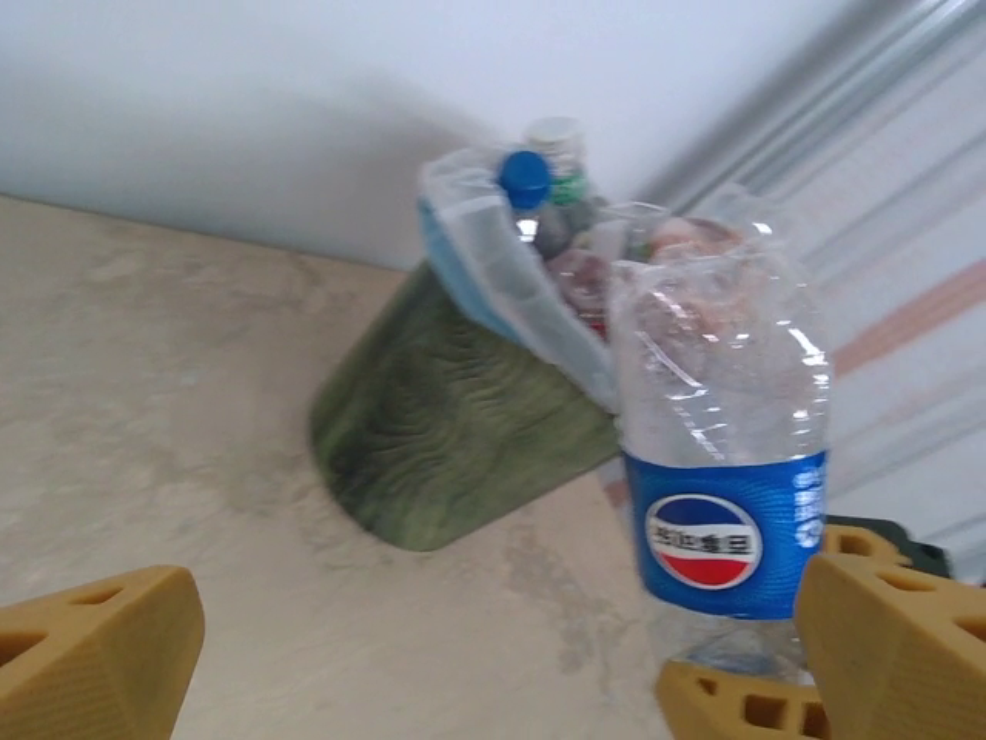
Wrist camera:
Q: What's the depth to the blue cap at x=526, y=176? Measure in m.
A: It's about 0.355 m away.
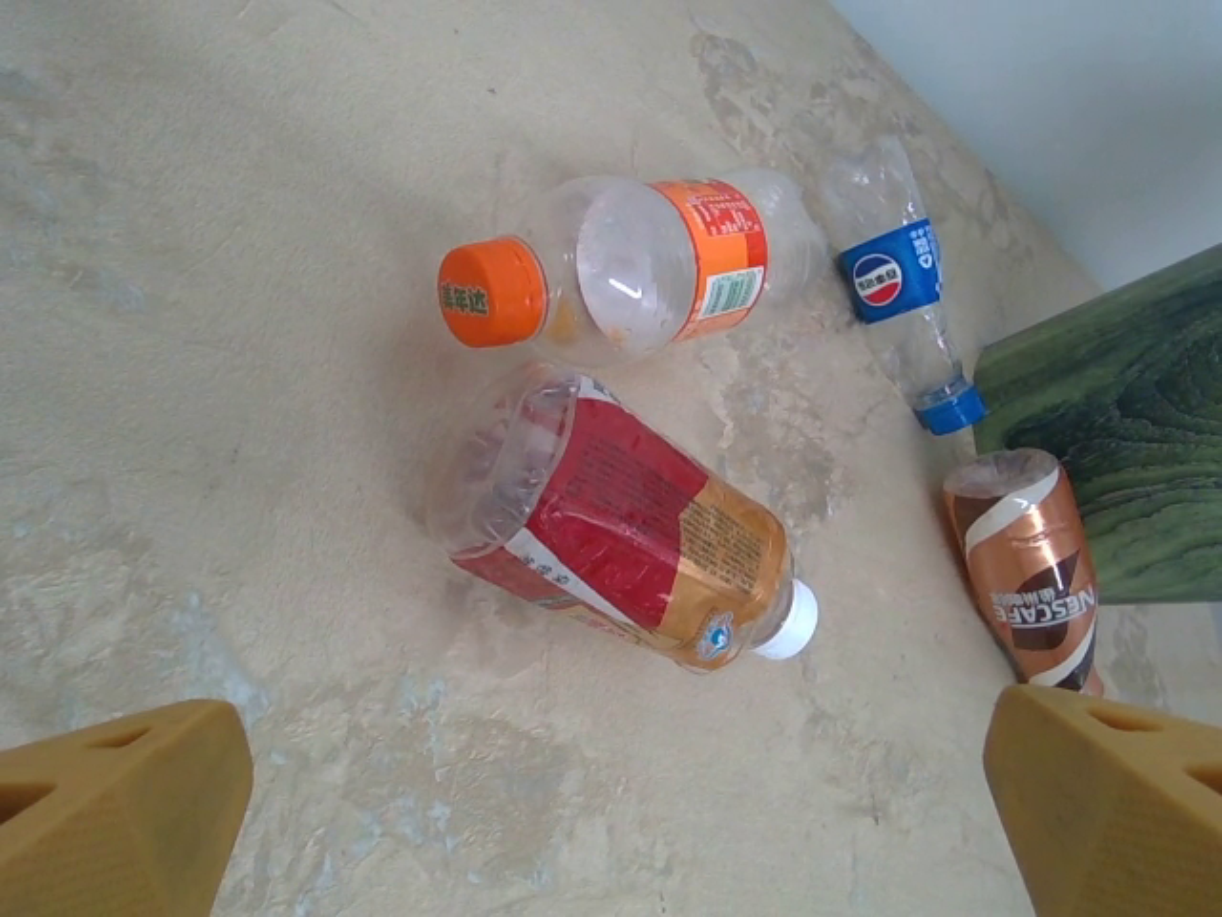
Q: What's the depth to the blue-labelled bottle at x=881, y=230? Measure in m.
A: It's about 0.381 m away.
